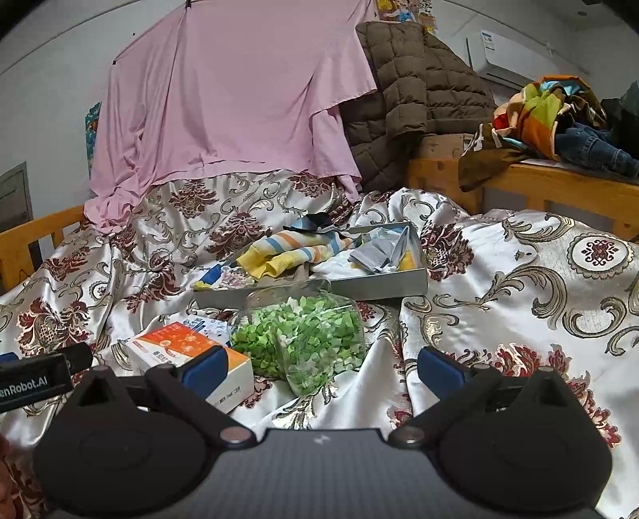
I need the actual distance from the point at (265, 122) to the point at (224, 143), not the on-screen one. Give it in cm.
As the crow flies, the point at (265, 122) to the point at (224, 143) is 19.0 centimeters.
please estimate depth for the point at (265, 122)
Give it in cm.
The distance from the camera to the point at (265, 122) comes out to 106.7 centimeters.
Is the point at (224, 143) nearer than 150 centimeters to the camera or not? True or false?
True
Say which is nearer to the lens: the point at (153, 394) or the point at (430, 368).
Checking the point at (153, 394) against the point at (430, 368), the one with less depth is the point at (153, 394).
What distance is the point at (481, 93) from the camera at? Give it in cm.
The point at (481, 93) has a depth from the camera of 78.0 centimeters.
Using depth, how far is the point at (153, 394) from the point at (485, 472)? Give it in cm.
From the point at (153, 394) to the point at (485, 472) it is 8.8 centimeters.
